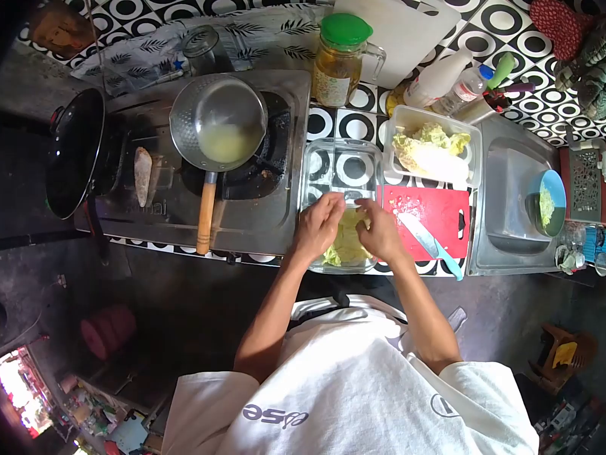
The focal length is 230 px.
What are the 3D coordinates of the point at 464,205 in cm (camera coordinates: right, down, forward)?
(43.1, -6.0, 51.4)

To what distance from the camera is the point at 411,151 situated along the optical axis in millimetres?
386

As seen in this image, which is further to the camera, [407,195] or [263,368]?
[407,195]

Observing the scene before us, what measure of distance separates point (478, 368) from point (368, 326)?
210 millimetres

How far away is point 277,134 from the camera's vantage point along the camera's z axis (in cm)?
40.7

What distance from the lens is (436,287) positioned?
135.0 centimetres

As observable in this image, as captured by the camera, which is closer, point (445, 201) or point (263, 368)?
point (263, 368)

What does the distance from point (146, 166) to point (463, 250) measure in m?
0.795

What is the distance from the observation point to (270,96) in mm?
397

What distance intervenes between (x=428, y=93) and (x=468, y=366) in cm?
53.6

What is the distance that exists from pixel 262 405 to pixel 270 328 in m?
0.144

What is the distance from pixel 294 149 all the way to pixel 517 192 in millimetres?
652

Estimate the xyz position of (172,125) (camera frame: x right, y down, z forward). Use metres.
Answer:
(-0.224, -0.170, 0.324)

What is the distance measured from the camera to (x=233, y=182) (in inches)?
16.99

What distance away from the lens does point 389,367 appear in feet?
0.895

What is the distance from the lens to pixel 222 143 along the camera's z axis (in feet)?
1.322

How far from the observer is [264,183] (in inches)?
16.28

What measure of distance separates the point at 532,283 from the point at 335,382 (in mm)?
2291

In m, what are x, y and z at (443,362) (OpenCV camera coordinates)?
(0.234, 0.230, 0.293)

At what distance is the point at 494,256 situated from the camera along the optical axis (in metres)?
0.524
